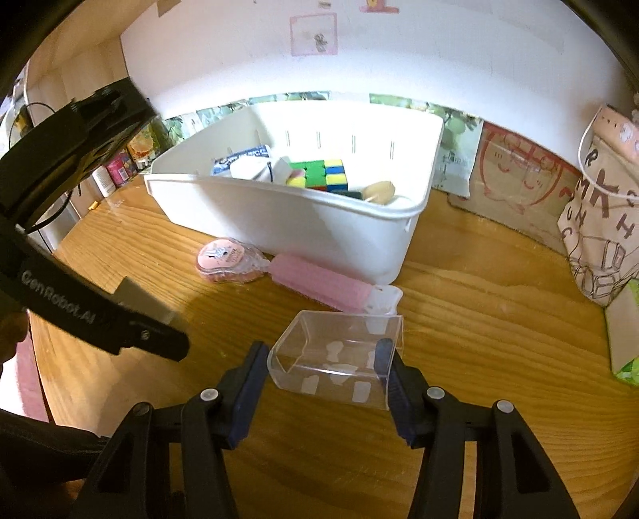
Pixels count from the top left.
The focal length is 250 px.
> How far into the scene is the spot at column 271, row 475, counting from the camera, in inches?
That's 4.6 in.
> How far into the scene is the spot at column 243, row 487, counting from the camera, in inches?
That's 4.4 in.
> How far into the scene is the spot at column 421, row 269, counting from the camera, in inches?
That's 8.0 in.
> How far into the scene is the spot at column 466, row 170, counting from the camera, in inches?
That's 10.8 in.
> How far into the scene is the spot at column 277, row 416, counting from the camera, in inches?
That's 5.6 in.
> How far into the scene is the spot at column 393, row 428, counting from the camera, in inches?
That's 5.2 in.
